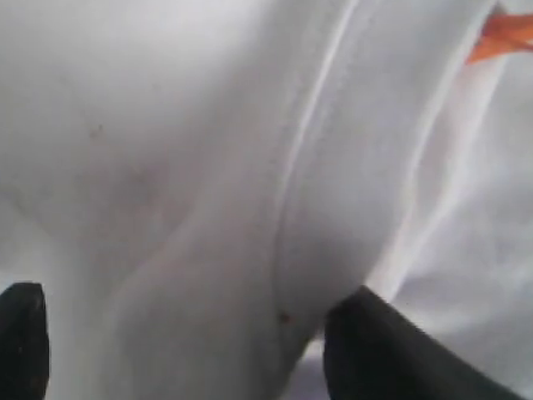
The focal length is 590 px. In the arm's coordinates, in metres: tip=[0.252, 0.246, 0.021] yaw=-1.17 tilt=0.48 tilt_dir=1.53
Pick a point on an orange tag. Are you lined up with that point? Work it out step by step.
Orange tag: pixel (521, 34)
Spot straight below the gripper: (236, 279)
Gap right in the image ≈ 0.056 m
Gap up in the image ≈ 0.060 m
Image right, in the arm's axes = (cos(yaw), sin(yaw)) = (cos(-1.17), sin(-1.17)) = (0.390, -0.921)
Image up, in the arm's axes = (-sin(yaw), cos(yaw)) = (0.921, 0.390)
Move = gap right · image right + gap up · image up = 0.056 · (0.390, -0.921) + 0.060 · (0.921, 0.390) = (0.077, -0.028) m
Target = tip + move = (0.252, 0.246) + (0.077, -0.028) = (0.329, 0.218) m
Length of the move = √(0.077² + (-0.028)²) = 0.082 m
Lined up (within 0.02 m)? 0.082 ≥ 0.02, so no
